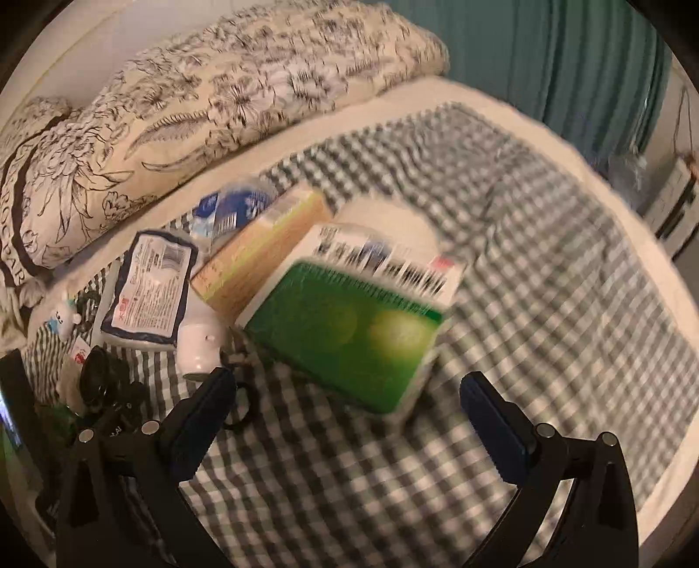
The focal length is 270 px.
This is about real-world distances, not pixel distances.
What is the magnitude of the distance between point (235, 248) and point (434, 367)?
151 millimetres

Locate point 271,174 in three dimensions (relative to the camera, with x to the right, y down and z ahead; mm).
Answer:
(-96, -146, 300)

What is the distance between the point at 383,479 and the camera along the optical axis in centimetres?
14.3

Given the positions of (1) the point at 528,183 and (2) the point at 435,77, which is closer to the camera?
(1) the point at 528,183

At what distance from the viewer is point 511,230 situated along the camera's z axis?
0.707 feet

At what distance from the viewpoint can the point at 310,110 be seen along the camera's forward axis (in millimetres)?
367

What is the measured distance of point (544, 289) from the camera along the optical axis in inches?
7.33

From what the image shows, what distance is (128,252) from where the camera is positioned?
0.199 m

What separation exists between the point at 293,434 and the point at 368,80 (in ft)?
1.696

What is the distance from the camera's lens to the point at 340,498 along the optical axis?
139 millimetres

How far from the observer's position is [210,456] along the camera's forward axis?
0.511ft

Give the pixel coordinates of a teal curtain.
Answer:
[546, 53]

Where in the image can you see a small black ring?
(240, 406)

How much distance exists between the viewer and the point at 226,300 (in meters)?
0.151

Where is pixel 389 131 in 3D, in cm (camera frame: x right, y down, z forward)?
(5.1, -20.8, 29.9)

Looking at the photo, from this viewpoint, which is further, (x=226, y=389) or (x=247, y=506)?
(x=247, y=506)

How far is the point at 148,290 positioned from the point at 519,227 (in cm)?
35.2

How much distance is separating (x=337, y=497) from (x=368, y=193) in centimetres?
26.4

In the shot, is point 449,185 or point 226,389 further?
point 449,185

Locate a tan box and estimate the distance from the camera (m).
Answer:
(262,258), 0.159 m
